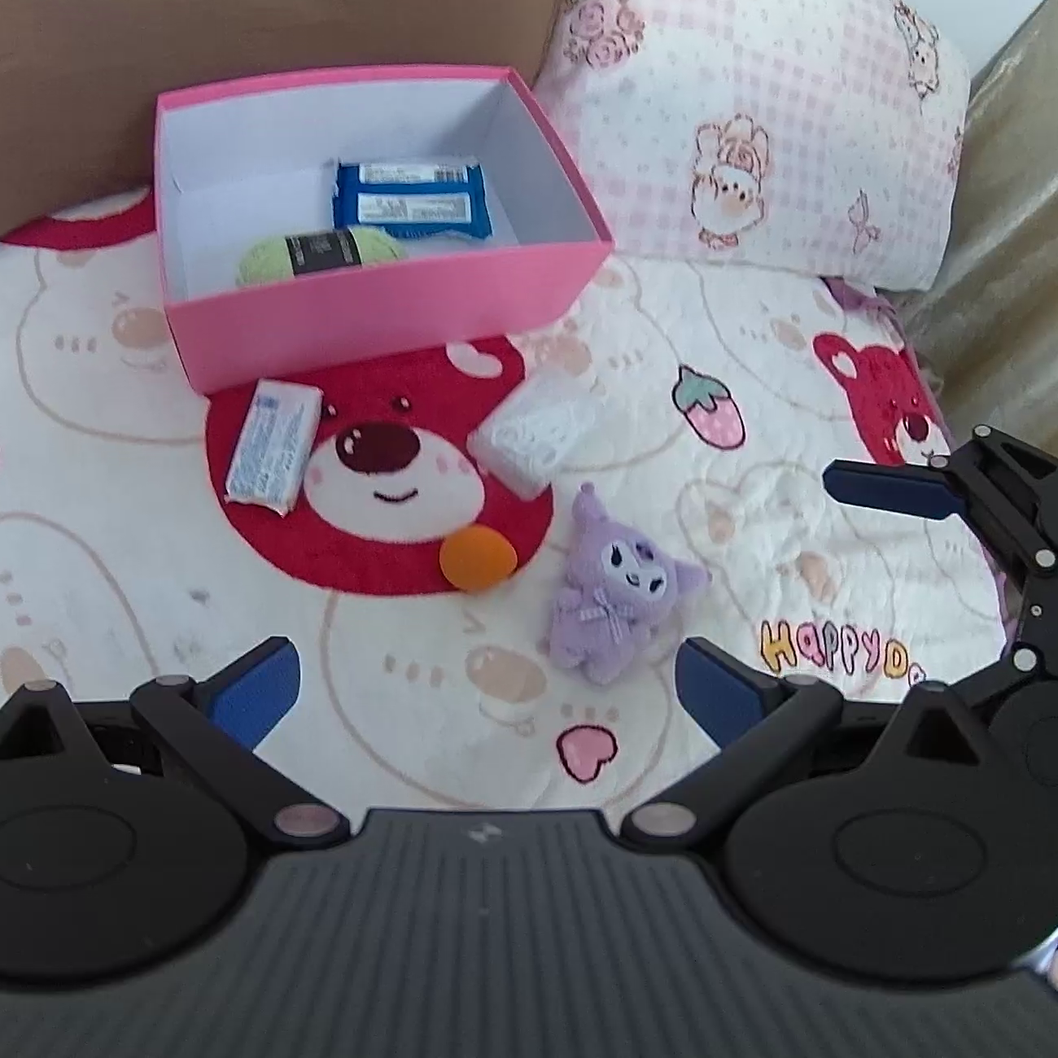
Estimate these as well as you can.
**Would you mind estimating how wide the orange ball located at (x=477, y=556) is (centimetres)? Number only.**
4.4

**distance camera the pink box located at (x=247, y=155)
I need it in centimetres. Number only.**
40.3

